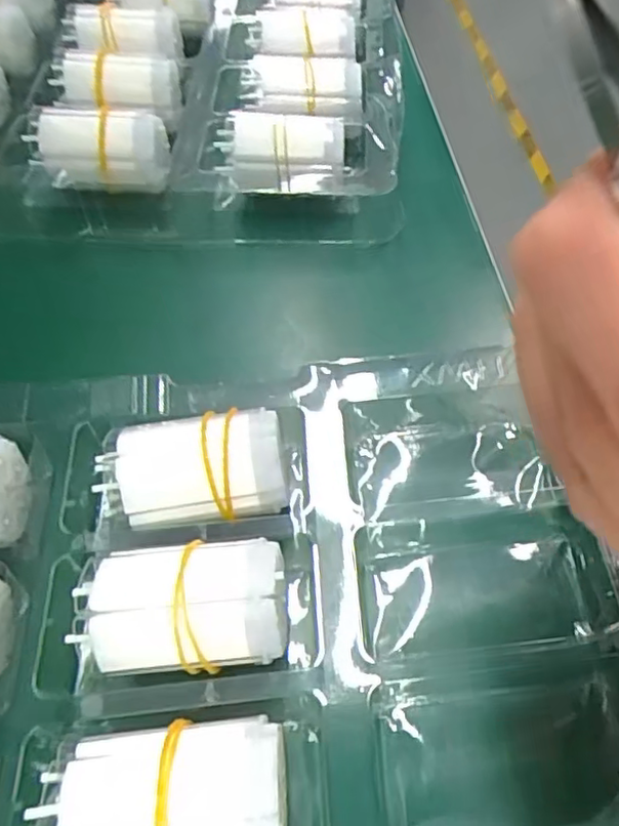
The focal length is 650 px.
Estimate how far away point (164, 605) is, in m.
0.186
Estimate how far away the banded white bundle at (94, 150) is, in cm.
32.8
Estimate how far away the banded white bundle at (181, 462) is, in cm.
23.8
